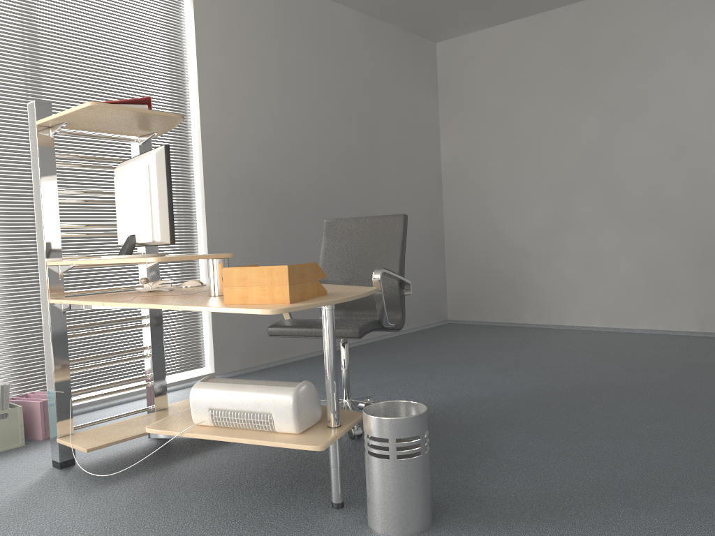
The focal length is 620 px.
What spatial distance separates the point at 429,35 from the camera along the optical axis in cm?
635

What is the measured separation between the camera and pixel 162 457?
2.74 meters

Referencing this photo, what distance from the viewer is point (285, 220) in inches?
191

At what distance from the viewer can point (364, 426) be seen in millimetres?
1967

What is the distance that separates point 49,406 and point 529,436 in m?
2.11

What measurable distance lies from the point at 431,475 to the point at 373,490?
509mm

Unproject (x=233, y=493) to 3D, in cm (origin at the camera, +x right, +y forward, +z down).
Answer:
(-46, 229, 84)

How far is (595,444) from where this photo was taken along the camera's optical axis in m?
2.64

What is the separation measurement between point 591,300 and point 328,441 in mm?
4370

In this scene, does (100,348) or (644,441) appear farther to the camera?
(100,348)

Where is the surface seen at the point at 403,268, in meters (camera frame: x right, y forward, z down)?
(0.24, 3.20, 0.00)

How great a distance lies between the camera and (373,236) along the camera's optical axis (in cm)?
328

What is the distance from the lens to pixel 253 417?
210 centimetres

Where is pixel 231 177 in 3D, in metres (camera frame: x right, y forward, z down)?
(-0.91, 4.45, -0.65)

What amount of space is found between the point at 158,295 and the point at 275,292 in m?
0.84

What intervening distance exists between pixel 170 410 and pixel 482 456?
1.50m

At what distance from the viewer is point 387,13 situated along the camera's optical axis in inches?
223

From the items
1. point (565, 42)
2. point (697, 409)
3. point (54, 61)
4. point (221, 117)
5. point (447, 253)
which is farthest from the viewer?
point (447, 253)

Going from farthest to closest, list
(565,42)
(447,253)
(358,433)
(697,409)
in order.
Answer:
(447,253) → (565,42) → (697,409) → (358,433)

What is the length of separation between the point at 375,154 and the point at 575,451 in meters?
3.74

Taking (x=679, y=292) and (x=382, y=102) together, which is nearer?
(x=679, y=292)

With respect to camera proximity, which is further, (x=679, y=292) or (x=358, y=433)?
(x=679, y=292)

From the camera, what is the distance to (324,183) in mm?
5211
